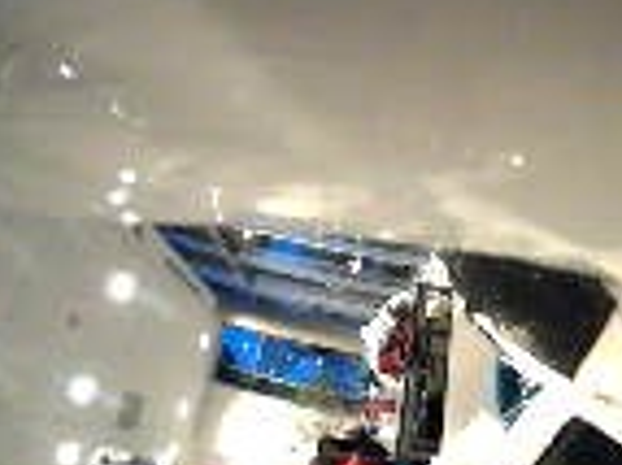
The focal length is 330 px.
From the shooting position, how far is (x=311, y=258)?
211.18 inches

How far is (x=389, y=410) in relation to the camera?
185.0cm

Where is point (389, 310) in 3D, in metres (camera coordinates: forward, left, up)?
(1.953, -0.454, -0.482)

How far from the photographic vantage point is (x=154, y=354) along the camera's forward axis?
5.063 metres

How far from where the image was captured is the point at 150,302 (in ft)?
16.375

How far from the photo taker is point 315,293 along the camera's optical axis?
5.929 metres

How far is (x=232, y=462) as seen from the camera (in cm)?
548.9

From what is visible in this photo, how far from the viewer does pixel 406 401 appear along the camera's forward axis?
1.498 metres

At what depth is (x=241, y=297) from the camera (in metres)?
6.740

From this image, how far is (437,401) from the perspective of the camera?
2.542 m
